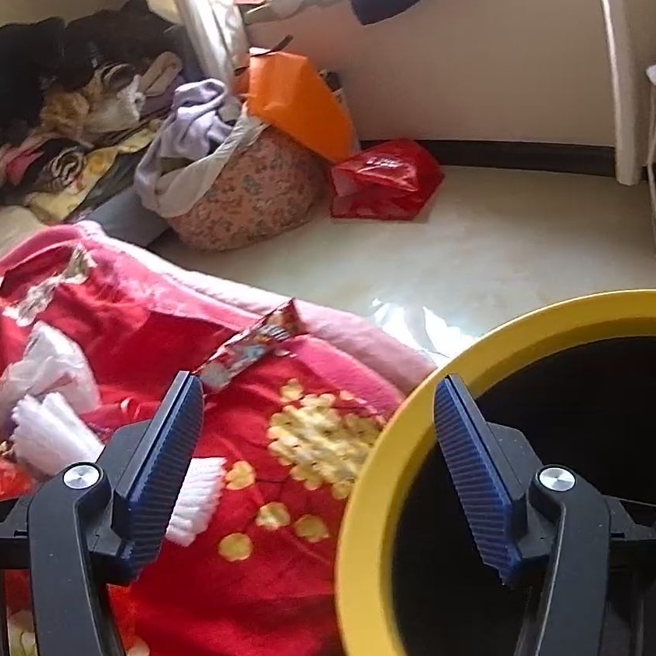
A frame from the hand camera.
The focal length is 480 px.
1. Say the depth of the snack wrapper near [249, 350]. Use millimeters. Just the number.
330
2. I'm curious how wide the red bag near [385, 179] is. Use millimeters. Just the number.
372
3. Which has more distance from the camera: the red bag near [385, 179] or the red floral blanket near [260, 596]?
red bag
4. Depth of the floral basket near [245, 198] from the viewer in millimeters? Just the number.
1522
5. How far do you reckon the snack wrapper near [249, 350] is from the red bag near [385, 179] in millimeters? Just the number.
1209
